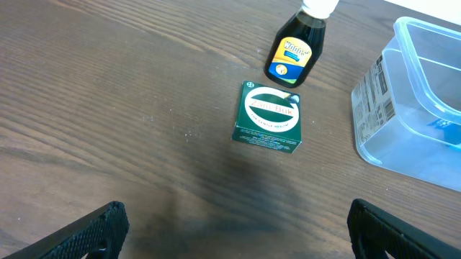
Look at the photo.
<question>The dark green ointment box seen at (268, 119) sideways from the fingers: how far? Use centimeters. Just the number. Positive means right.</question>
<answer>3.5</answer>
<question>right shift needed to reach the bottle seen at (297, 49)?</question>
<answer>Yes</answer>
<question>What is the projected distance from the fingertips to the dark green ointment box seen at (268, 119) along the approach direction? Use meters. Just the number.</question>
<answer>0.136</answer>
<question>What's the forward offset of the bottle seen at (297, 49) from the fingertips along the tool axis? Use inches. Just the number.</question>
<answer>7.5</answer>
